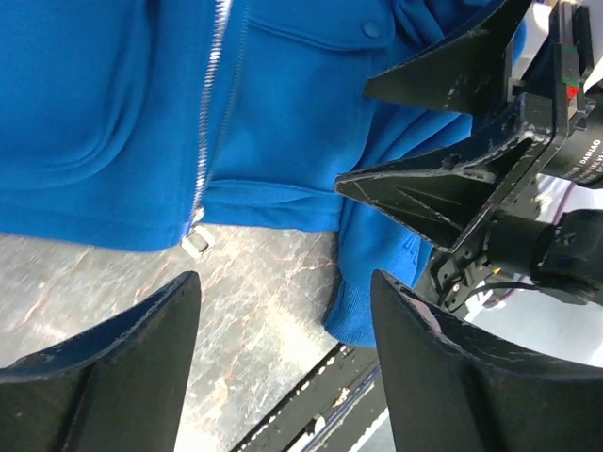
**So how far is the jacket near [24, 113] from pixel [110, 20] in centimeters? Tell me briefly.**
The distance separating the jacket near [24, 113] and pixel [110, 20] is roughly 6.8 cm.

